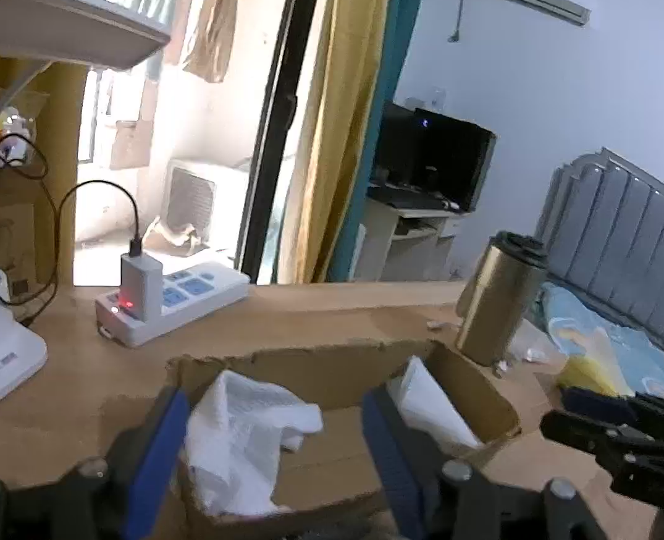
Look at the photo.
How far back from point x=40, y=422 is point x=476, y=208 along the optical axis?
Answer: It's 1.90m deeper.
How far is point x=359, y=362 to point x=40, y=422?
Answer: Just about 0.27m.
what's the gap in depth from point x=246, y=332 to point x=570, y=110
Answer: by 1.31m
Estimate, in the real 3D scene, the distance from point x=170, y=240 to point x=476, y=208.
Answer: Around 1.88m, point to point.
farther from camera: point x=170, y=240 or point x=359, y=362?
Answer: Farther: point x=170, y=240
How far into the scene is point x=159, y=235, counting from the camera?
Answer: 2.25m.
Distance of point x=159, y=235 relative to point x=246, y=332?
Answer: Roughly 2.11m.
